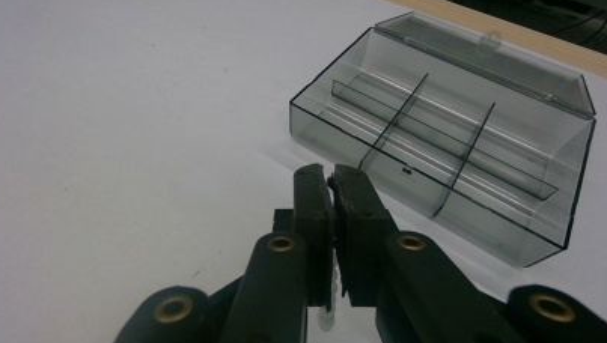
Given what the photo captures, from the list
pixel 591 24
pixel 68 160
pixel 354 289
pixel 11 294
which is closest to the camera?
pixel 354 289

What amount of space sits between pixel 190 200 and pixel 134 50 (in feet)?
0.632

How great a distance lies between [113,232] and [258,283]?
19.0cm

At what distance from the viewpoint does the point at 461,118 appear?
28.8 centimetres

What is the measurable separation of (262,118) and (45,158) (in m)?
0.167

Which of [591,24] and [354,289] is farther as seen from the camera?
[591,24]

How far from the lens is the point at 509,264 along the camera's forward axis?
0.708 ft

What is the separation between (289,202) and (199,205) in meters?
0.063

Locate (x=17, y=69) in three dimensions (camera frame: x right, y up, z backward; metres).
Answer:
(-0.264, 0.094, -0.296)

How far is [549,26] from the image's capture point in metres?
1.587

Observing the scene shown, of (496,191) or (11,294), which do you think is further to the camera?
(496,191)

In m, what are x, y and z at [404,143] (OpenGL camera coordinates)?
(0.080, 0.022, -0.262)

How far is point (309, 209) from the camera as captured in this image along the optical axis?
0.274 ft

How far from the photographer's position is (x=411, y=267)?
65 mm

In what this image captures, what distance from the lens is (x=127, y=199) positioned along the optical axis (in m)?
0.225

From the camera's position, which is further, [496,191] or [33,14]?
[33,14]

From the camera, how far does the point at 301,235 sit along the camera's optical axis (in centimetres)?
8.0

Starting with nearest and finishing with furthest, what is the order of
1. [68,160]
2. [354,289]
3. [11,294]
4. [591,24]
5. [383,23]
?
[354,289] → [11,294] → [68,160] → [383,23] → [591,24]

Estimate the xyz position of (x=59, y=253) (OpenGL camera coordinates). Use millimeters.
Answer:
(-153, -51, -200)

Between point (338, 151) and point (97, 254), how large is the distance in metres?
0.173

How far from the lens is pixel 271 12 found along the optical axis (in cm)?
37.9

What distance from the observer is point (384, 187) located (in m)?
0.241
